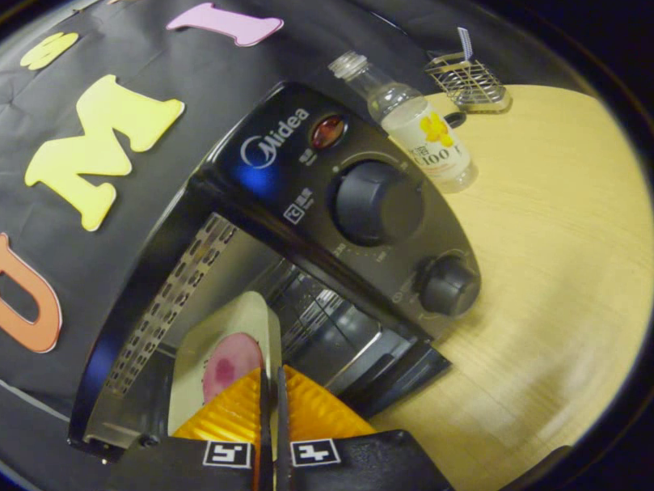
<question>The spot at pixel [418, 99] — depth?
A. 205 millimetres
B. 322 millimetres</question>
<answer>A</answer>
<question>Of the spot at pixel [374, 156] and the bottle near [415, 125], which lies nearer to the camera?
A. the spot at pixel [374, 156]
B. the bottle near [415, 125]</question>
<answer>A</answer>
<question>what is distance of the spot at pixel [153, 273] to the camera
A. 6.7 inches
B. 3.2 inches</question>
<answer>B</answer>
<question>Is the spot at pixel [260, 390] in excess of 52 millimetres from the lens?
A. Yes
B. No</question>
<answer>A</answer>
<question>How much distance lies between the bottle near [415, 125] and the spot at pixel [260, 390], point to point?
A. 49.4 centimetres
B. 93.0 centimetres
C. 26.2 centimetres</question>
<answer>C</answer>
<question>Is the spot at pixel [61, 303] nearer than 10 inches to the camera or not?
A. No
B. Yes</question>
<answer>A</answer>
